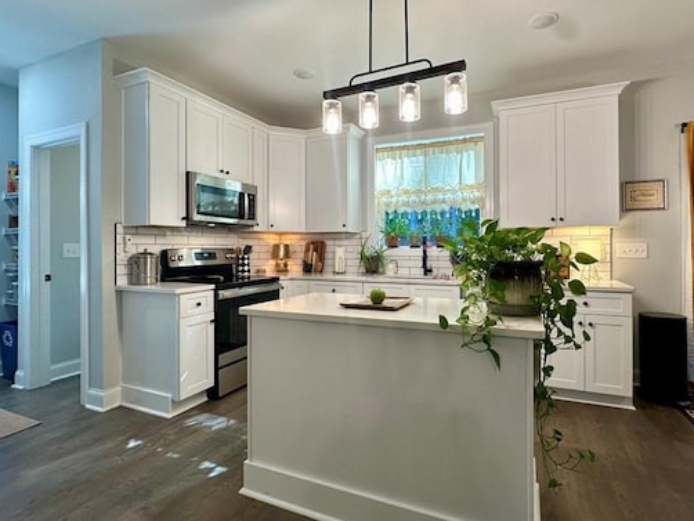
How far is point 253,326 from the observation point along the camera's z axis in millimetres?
1960

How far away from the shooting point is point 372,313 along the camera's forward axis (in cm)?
173

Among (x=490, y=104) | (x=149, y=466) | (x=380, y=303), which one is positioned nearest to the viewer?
(x=380, y=303)

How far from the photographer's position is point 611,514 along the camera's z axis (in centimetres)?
172

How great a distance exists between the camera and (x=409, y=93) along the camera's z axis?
72.2 inches

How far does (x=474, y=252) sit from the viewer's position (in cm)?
150

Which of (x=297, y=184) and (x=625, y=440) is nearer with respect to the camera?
(x=625, y=440)

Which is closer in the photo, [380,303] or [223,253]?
[380,303]

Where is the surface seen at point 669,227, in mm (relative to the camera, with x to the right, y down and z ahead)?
(2707, -279, 3111)

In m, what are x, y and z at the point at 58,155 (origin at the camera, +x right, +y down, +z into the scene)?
(-2.64, -0.98, 3.89)

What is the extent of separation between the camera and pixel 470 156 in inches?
153

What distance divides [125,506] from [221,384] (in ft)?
4.38

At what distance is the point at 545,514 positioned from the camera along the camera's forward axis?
1745 mm

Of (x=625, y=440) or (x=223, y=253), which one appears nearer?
(x=625, y=440)

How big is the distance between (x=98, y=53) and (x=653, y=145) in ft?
14.6

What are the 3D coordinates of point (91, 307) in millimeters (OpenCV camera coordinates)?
(-1867, 339, 3133)

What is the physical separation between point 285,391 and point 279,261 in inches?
110

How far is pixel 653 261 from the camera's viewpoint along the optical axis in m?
3.17

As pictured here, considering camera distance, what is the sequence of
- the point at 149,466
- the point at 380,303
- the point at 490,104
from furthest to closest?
the point at 490,104
the point at 149,466
the point at 380,303

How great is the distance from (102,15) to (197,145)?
1.01 meters

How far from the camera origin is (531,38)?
2768mm

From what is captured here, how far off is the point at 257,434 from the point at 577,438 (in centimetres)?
193

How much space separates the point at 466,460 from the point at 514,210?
240 cm
